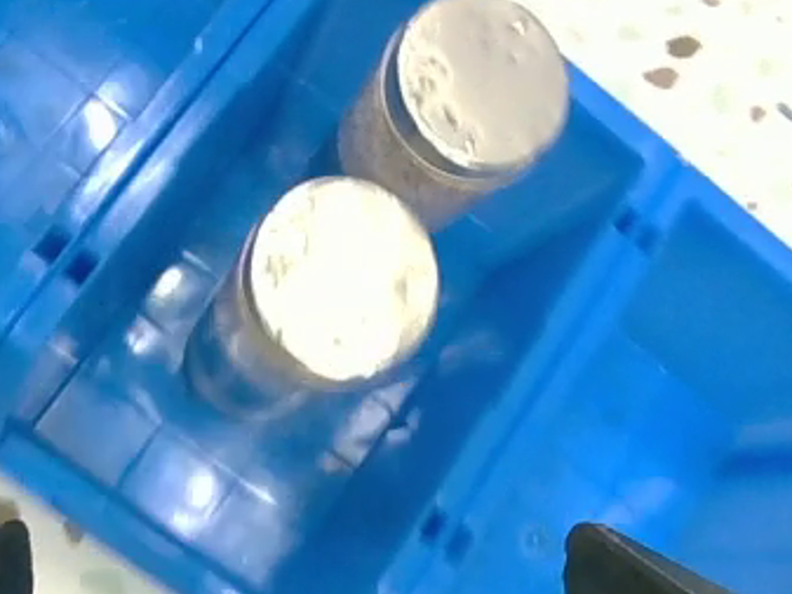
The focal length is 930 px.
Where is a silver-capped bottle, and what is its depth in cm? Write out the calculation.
Location: (461, 104)
Edges: (383, 56), (535, 158)
Size in the image = sqrt((535 - 383)^2 + (158 - 56)^2) = 183 px
Real size: about 5.6 cm
Depth = focal length * real size / size in the image = 930 * 5.6 / 183 = 28.5 cm
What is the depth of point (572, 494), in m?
0.440
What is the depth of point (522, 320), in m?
0.349
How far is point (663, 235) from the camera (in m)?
0.339
